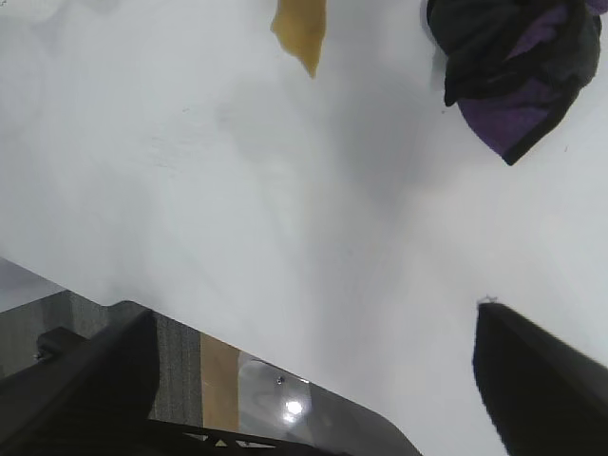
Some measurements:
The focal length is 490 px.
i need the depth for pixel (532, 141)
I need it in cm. About 27.2cm.
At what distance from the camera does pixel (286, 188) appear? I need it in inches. About 15.2in.
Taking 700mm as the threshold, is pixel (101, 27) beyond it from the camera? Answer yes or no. No.
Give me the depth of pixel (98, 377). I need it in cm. About 9.1cm.
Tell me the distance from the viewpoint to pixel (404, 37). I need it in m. About 0.317m.
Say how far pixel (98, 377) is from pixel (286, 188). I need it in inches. About 11.8in.
